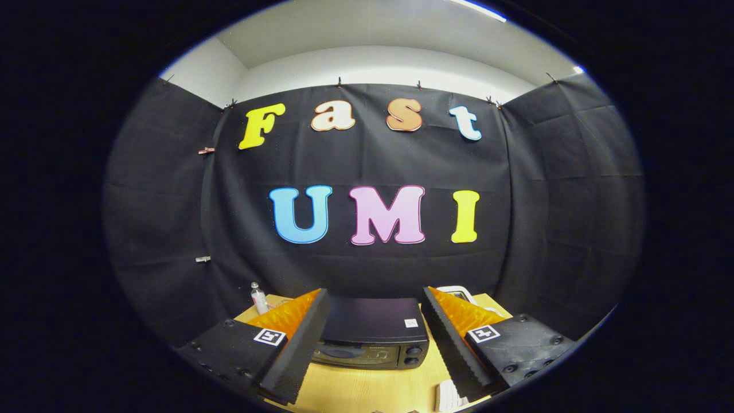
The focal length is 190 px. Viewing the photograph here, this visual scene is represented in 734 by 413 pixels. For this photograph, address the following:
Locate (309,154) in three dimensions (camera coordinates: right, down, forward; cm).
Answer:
(-31.7, -34.5, 86.2)

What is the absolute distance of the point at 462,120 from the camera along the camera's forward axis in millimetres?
921

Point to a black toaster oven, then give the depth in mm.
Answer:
[371, 332], 341 mm

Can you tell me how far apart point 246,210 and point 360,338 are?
85.7cm

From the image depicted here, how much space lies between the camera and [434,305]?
0.108m

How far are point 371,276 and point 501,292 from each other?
892 millimetres

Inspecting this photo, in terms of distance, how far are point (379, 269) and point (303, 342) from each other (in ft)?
2.773

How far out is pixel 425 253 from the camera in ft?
2.946

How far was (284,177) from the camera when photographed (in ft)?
2.791

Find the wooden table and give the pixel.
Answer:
[367,387]

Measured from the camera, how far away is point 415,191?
2.960 ft

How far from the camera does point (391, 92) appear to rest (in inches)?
35.87

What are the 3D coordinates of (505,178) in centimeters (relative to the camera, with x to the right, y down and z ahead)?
(81.1, -25.2, 92.1)

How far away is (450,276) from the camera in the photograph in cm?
90.6

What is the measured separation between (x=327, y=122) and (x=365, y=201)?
54.0 cm

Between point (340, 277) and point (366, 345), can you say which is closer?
point (366, 345)

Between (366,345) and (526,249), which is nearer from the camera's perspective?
(366,345)

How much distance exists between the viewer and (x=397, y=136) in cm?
90.6

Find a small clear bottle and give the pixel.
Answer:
[258, 297]
